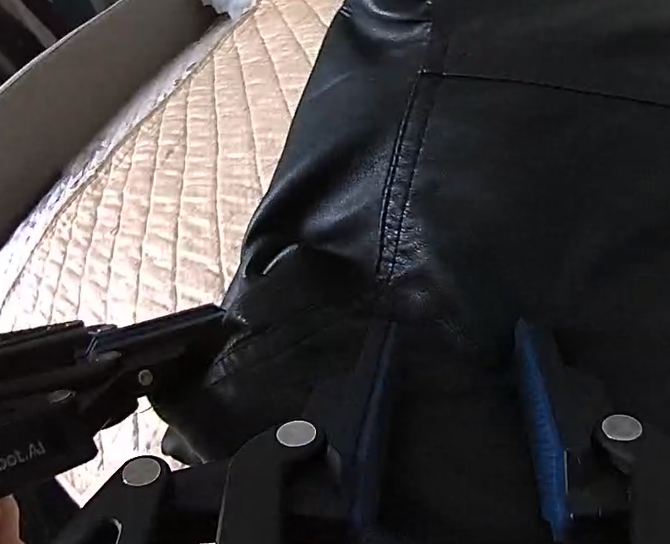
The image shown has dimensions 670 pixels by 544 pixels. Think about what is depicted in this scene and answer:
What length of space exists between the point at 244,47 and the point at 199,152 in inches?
7.42

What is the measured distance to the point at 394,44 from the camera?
6.97 inches

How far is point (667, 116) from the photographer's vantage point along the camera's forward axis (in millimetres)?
125

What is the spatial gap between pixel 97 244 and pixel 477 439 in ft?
1.12

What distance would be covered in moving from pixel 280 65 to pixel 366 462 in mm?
412

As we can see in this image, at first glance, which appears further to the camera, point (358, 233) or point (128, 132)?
point (128, 132)

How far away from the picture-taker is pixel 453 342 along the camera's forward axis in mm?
124

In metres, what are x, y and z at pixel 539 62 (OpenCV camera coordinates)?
(0.065, -0.067, 0.149)

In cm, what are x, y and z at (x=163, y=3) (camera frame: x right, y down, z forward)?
(-28.2, -38.9, 69.1)

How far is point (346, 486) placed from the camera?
0.08 metres

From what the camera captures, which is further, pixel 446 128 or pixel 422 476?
pixel 446 128

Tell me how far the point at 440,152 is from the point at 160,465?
0.11 m

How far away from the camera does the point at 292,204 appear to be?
16.9 cm

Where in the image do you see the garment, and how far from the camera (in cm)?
(608, 177), 12.3 cm

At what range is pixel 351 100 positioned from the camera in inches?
6.79

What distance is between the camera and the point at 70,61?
0.61 m

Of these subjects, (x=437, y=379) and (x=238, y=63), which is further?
(x=238, y=63)

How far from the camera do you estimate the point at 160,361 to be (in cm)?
16.4
